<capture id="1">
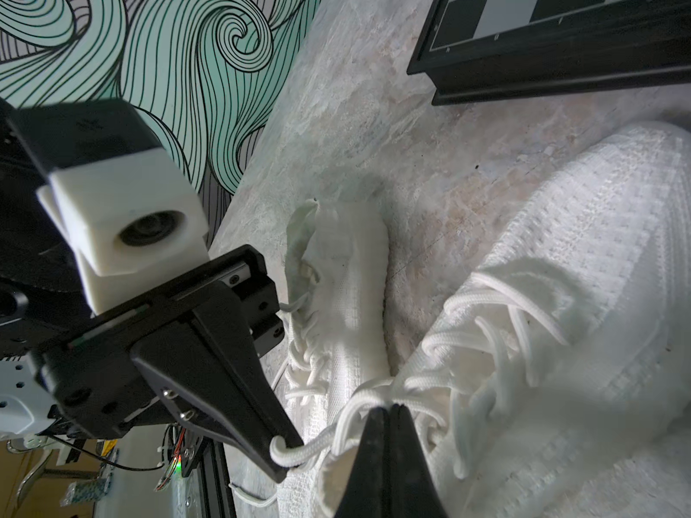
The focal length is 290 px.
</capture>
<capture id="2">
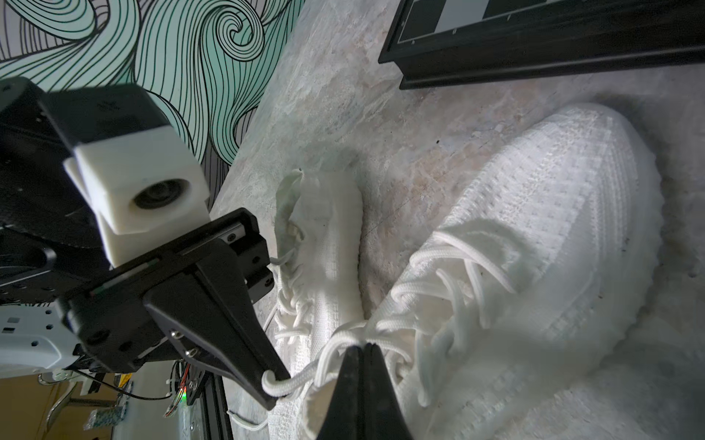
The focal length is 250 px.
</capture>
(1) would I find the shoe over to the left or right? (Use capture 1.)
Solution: right
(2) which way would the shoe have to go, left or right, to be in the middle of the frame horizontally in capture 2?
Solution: left
